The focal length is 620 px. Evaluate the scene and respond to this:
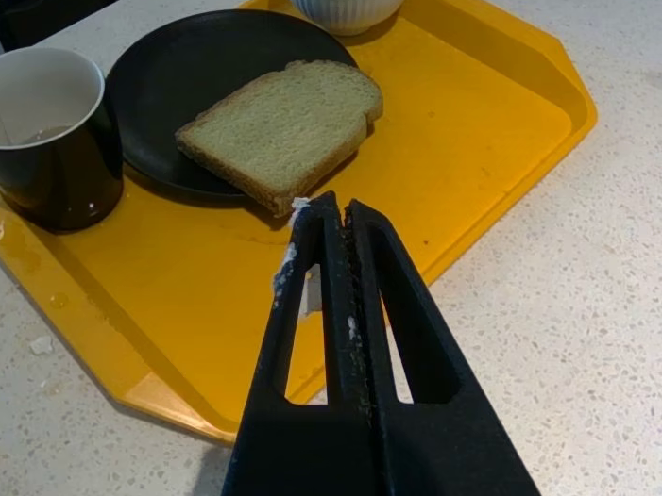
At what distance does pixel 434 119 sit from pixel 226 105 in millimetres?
167

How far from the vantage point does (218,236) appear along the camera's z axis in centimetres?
41.8

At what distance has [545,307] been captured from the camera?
0.402 m

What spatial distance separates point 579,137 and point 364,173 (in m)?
0.167

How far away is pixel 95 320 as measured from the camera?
1.145ft

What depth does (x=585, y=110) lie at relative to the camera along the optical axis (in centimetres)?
49.1

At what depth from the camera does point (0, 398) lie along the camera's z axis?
0.345 metres

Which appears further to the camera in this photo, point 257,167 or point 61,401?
point 257,167

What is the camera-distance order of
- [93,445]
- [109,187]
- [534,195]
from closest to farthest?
1. [93,445]
2. [109,187]
3. [534,195]

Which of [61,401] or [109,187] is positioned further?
[109,187]

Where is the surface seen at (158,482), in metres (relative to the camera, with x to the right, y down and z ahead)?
(-0.092, 0.125, 0.319)

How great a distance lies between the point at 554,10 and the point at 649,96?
5.05 inches

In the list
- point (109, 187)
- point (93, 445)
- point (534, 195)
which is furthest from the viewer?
point (534, 195)

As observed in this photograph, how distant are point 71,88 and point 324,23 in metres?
0.227

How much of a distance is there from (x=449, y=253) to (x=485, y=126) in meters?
0.137

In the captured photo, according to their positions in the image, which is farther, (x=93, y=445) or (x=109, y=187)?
(x=109, y=187)

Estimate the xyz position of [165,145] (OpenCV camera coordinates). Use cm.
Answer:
(-12.3, -7.6, 44.5)

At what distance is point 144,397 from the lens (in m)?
0.322

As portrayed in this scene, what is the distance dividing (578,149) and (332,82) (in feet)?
0.642

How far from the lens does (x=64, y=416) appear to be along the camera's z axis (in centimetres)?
33.9

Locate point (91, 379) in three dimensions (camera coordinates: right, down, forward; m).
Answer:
(-0.142, 0.078, 0.352)

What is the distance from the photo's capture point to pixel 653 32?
0.572 metres

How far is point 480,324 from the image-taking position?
0.392 m
